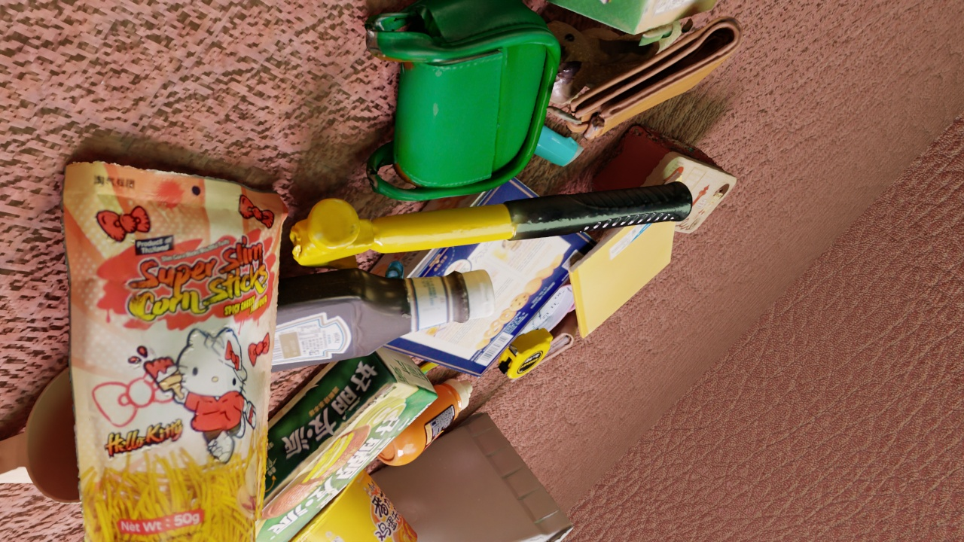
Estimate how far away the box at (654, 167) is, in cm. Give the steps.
Endpoints: (612, 153), (717, 206)
True size ≈ 13.0 cm
Apparent size = √((717 − 612)² + (206 − 153)²) = 118 px
Focal length ≈ 690 px
Depth = focal length × true size ÷ apparent size = 690 × 13.0 ÷ 118 = 76.0 cm
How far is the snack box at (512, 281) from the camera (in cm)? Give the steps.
Endpoints: (535, 193), (397, 351)
True size ≈ 18.8 cm
Apparent size = √((535 − 397)² + (351 − 193)²) = 210 px
Depth = focal length × true size ÷ apparent size = 690 × 18.8 ÷ 210 = 61.8 cm
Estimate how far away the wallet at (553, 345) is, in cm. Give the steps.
Endpoints: (508, 365), (578, 322)
True size ≈ 10.1 cm
Apparent size = √((578 − 508)² + (365 − 322)²) = 82 px
Depth = focal length × true size ÷ apparent size = 690 × 10.1 ÷ 82 = 85.0 cm
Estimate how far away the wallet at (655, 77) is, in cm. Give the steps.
Endpoints: (566, 126), (740, 32)
True size ≈ 13.3 cm
Apparent size = √((740 − 566)² + (126 − 32)²) = 198 px
Depth = focal length × true size ÷ apparent size = 690 × 13.3 ÷ 198 = 46.3 cm
